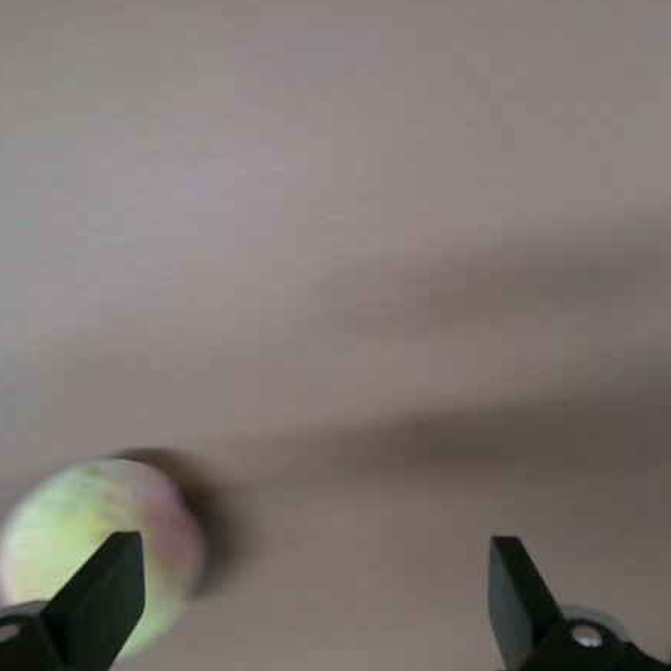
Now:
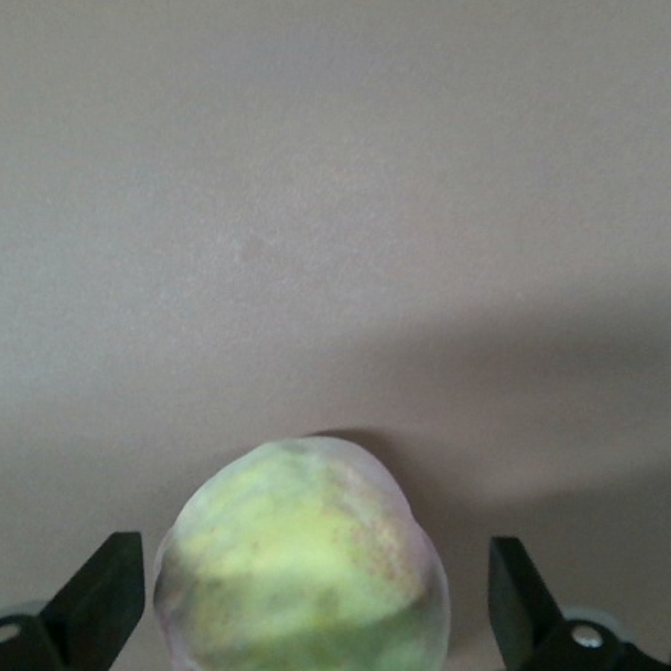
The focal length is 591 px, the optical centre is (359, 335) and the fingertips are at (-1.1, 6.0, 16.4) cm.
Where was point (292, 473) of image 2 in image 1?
[83, 492]
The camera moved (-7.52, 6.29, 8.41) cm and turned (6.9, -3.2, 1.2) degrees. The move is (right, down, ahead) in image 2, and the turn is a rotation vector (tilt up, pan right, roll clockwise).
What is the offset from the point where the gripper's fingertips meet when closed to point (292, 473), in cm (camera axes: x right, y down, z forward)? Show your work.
In image 1: (83, 492)
Lens distortion: small
Without the rotation = (83, 492) rotated by (-6.9, 3.2, -1.2) degrees = (116, 572)
Parallax in x = 116 − 292 = -176 px
Pixels from centre = 116 − 359 = -243 px
Depth = (focal length × move right − pixels from centre × move ahead) ÷ parallax = (591 × (-7.52) − (-243) × 8.41) ÷ (-176) = (-4444.32 − (-2043.63)) ÷ (-176) = -2400.69 ÷ (-176) = 13.6 cm
Right of the camera = (x − centre x) × depth ÷ focal length = (292 − 359) × 13.6 ÷ 591 = -1.5 cm
Down from the camera = (y − centre y) × depth ÷ focal length = (473 − 335) × 13.6 ÷ 591 = 3.2 cm
Offset = (right, down, depth) − fingertips = (-1.5, 3.2, 13.6) − (-1.1, 6.0, 16.4) = (-0.4, -2.8, -2.8) cm
Between the fingers? no
